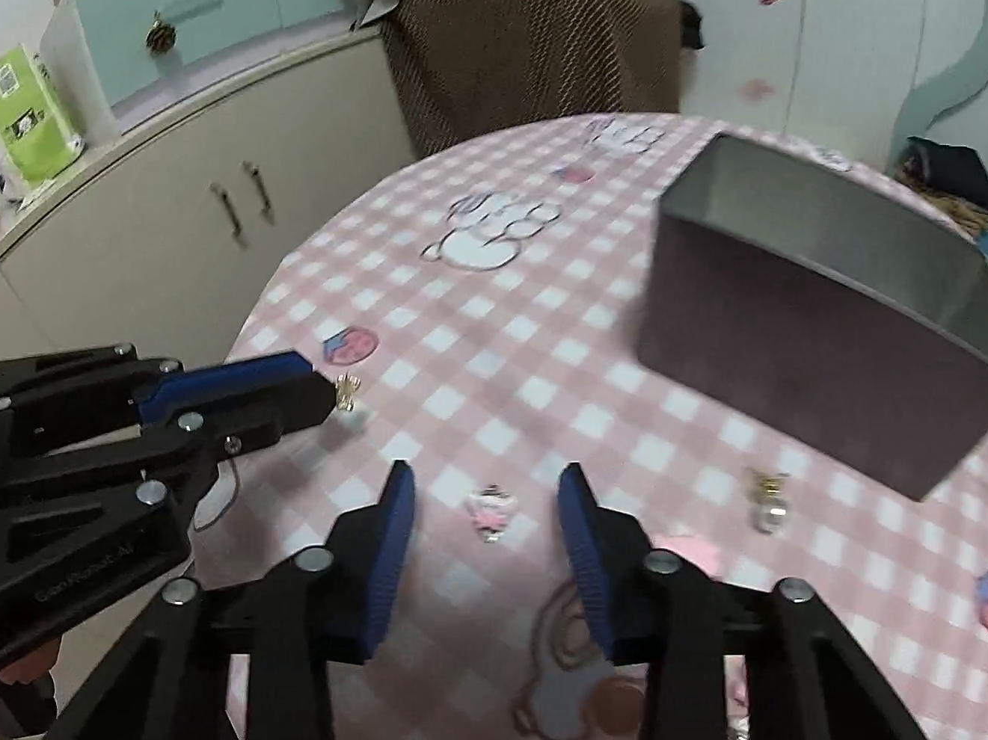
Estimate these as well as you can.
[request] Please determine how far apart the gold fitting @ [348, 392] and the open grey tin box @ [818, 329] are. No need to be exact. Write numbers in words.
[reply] One hundred fifty-one millimetres.
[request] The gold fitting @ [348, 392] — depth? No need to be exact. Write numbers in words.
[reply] One hundred fifty millimetres.
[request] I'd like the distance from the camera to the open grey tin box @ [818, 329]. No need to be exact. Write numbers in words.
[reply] One hundred ten millimetres.
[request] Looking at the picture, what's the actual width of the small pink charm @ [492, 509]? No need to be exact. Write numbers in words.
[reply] Sixteen millimetres.
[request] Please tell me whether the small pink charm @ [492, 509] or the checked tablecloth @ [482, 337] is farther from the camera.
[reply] The checked tablecloth.
